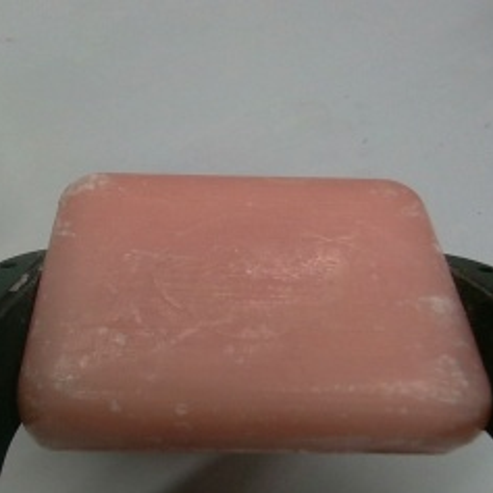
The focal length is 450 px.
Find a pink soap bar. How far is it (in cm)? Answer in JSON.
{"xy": [250, 327], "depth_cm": 7.0}
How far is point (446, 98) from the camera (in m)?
0.194
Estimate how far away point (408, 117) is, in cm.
18.8
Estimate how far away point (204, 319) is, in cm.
7.1
